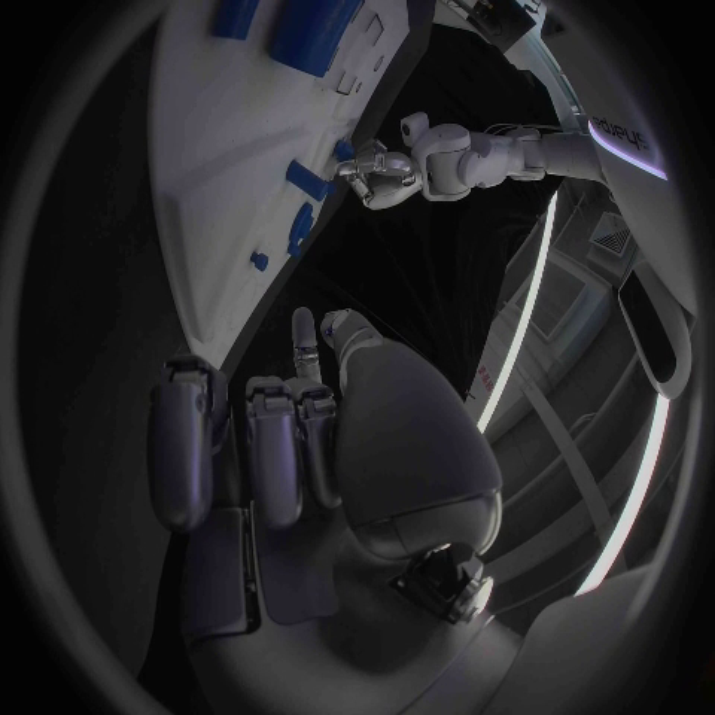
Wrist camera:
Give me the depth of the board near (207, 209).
The estimated depth of the board near (207, 209) from the camera is 7.2 cm.

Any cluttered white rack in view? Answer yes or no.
no

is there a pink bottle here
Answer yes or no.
no

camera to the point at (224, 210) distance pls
The camera's distance to the point at (224, 210) comes out to 8.6 cm.

